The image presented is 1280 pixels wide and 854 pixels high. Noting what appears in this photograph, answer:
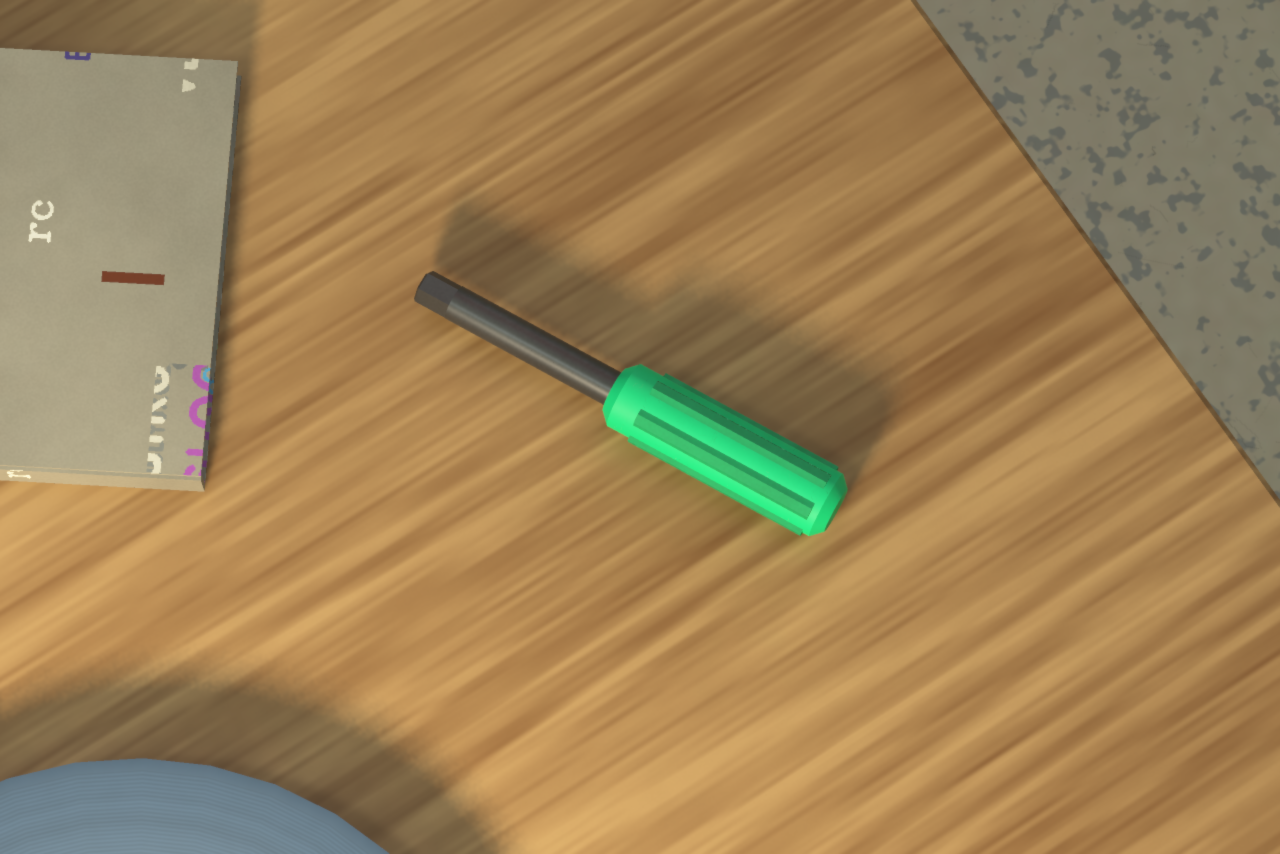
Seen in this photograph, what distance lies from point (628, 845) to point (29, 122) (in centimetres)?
25.6

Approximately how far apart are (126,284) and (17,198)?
0.039 m

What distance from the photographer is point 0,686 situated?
3.466 feet

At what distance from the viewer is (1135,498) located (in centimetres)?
107.4

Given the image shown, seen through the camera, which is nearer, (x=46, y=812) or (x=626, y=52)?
(x=46, y=812)

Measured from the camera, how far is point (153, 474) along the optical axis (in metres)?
1.062

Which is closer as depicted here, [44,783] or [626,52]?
[44,783]

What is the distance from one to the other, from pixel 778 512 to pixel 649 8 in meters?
0.153

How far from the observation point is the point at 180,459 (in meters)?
1.062

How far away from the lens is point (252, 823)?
3.380ft

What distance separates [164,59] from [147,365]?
0.288ft

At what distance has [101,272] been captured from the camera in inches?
42.39

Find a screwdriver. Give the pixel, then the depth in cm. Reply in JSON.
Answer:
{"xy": [664, 417], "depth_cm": 105.9}

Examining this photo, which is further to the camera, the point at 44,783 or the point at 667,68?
the point at 667,68

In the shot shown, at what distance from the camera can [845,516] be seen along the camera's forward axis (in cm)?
107.2

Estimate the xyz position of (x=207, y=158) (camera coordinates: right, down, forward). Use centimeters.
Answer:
(-11.8, -7.3, 108.6)

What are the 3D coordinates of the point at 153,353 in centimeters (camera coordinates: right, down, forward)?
(-13.0, -2.0, 107.0)

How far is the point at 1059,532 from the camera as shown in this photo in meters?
1.071
